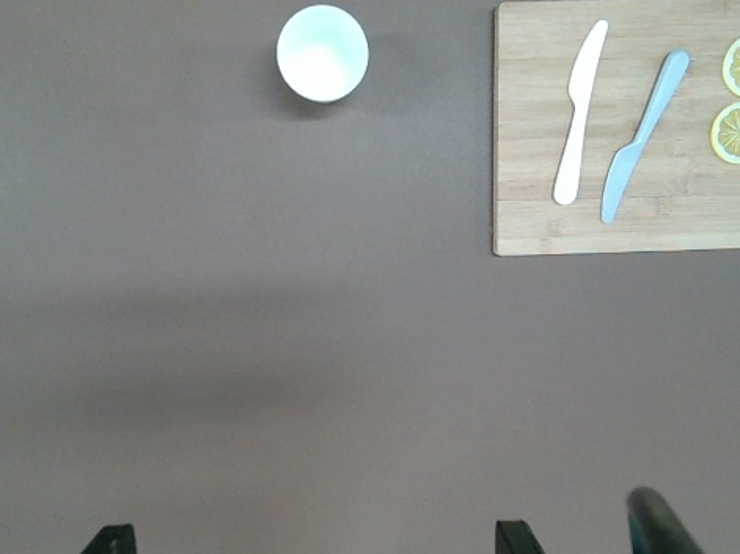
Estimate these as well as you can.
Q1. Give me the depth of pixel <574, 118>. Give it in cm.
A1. 60.1 centimeters

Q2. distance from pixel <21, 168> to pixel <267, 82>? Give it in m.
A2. 0.257 meters

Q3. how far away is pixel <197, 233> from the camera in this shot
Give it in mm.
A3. 609 millimeters

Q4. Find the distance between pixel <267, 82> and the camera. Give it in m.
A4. 0.596 meters

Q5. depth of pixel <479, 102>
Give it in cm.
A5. 60.8 centimeters

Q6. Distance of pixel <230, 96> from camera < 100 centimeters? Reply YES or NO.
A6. YES

